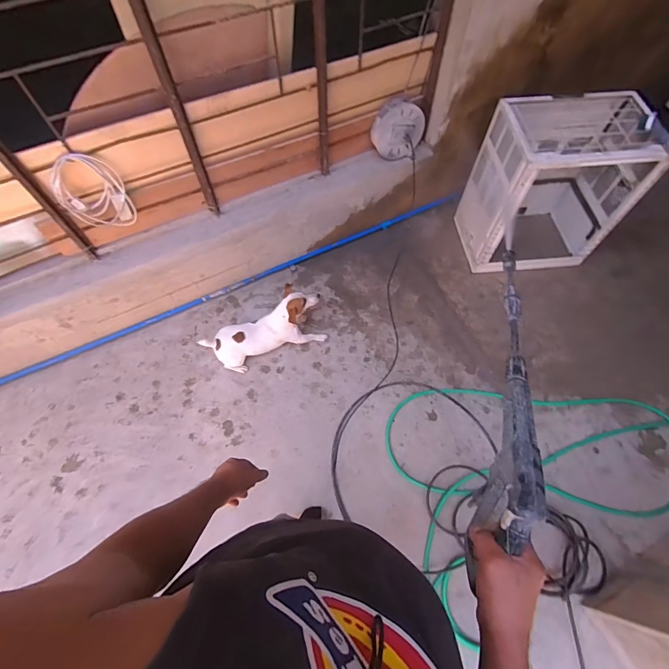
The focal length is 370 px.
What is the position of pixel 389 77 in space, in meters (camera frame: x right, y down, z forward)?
(0.214, -0.996, 1.436)

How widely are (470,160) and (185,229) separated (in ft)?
4.532

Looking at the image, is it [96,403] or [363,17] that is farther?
[96,403]

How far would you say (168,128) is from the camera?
1.237m

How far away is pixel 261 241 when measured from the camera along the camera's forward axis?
175.0cm

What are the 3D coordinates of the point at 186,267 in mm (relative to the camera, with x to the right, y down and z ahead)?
(-670, -302, 1672)

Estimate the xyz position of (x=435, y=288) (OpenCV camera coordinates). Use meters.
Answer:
(0.515, -0.234, 1.890)

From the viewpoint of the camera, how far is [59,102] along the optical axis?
1.103m

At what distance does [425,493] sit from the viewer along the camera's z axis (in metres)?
1.408

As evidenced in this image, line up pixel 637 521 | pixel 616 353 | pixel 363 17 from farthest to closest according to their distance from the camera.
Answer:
1. pixel 616 353
2. pixel 637 521
3. pixel 363 17

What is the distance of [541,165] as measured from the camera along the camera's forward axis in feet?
4.367

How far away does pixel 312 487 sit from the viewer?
4.766 ft

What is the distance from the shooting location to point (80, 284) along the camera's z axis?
60.60 inches

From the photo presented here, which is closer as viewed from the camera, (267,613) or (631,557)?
(267,613)

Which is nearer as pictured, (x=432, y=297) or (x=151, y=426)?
(x=151, y=426)

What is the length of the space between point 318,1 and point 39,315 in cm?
154.0

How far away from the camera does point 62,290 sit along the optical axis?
1.519 m

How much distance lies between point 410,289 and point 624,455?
1.147 metres

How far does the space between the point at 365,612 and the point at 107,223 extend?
156.0 cm

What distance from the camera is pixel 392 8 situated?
51.72 inches

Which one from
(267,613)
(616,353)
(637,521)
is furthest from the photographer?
(616,353)

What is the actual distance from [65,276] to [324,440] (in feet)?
4.097

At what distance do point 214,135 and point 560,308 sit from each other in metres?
1.680
